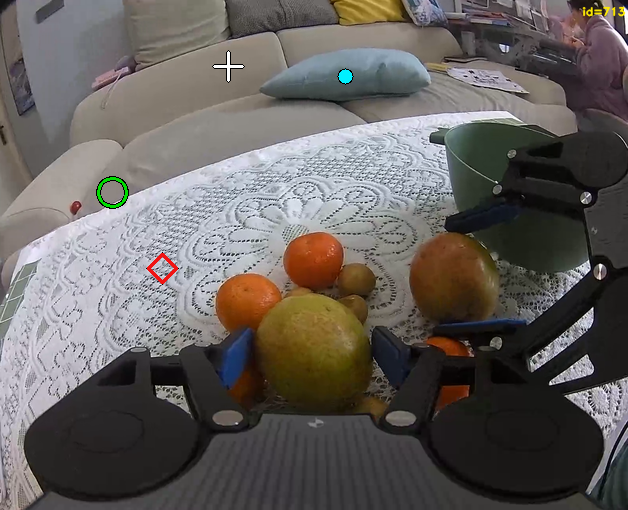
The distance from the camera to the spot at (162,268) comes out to 11 in.
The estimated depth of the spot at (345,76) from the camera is 26 in.
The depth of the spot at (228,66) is 38 in.
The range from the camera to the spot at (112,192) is 20 in.
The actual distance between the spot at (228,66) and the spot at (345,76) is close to 24 in.
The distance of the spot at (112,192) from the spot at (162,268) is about 15 in.
